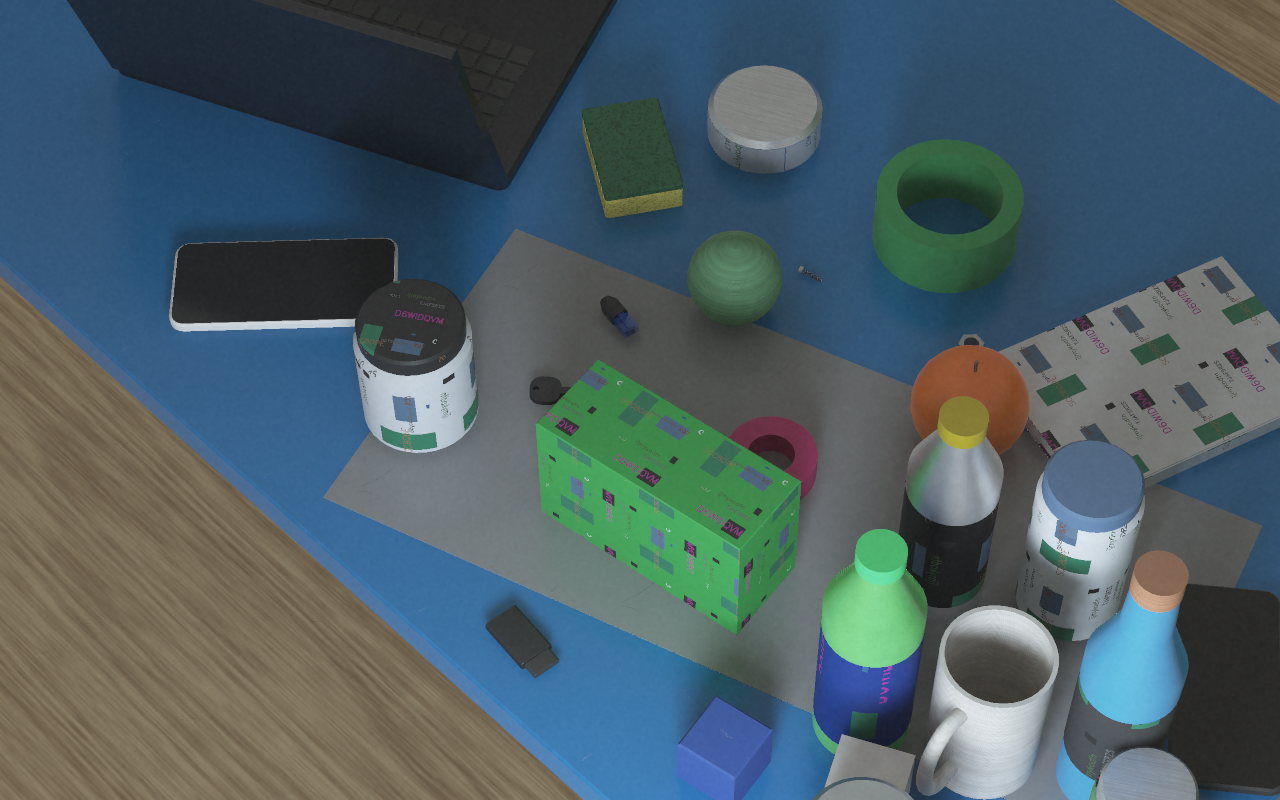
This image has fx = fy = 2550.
how far away is the ball at pixel (734, 277) from the camera in this shot Answer: Approx. 176 cm
what is distance of the block at pixel (724, 751) to the camera Answer: Approx. 156 cm
Given the point at (215, 701) and the key at pixel (546, 390), return the one closer to the camera. Answer: The key at pixel (546, 390)
Is the point at (726, 260) further away from the camera than the mug at pixel (977, 729)? Answer: Yes
